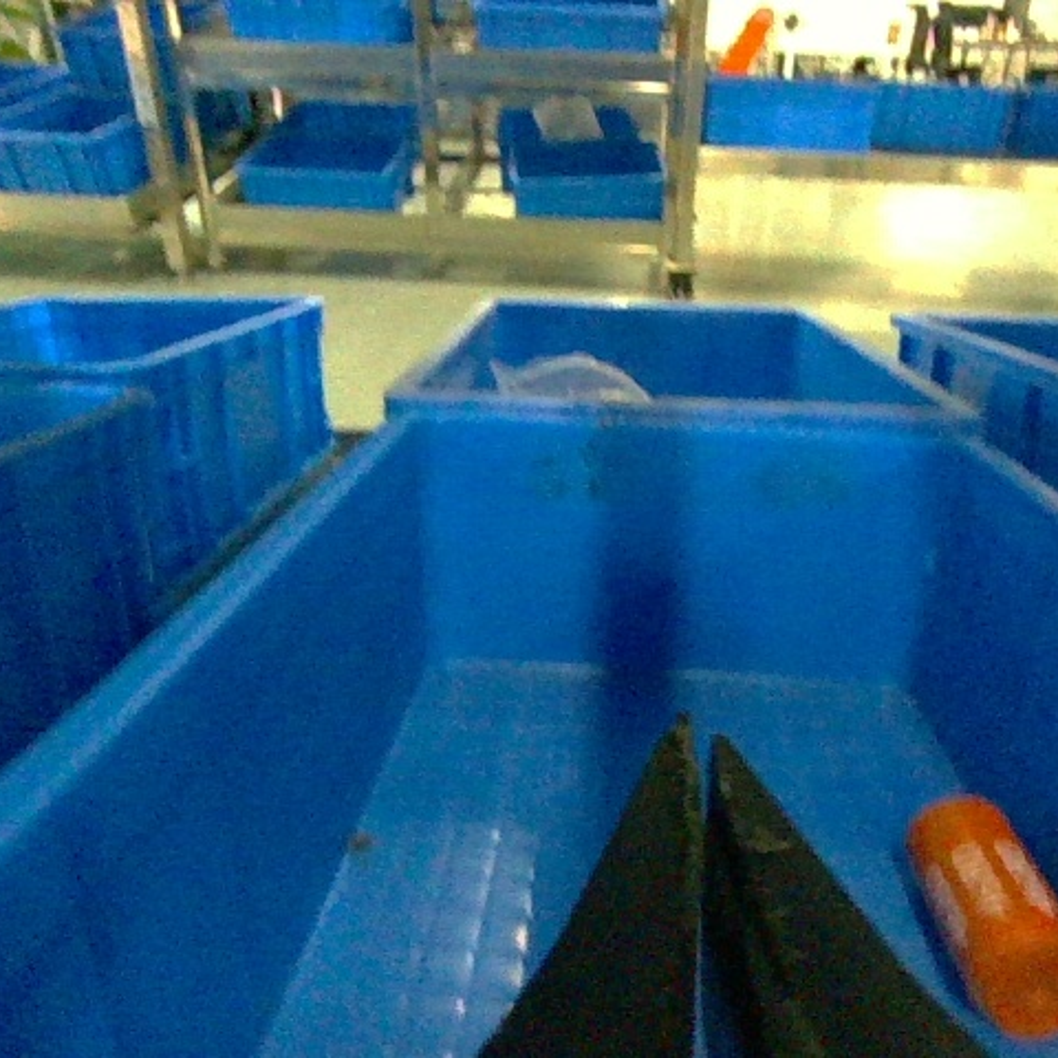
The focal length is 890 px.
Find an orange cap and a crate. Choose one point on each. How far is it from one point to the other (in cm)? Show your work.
Orange cap: at (1034, 975), depth ≈ 30.5 cm
Crate: at (373, 759), depth ≈ 42.0 cm
Offset across the image ≈ 26.1 cm
Depth offset = 42.0 − 30.5 = 11.5 cm
Total distance = √(offset across the image² + depth offset²) = √(26.1² + 11.5²) = 28.5 cm
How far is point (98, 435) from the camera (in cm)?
47.1
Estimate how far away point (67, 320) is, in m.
0.944
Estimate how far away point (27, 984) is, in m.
0.170
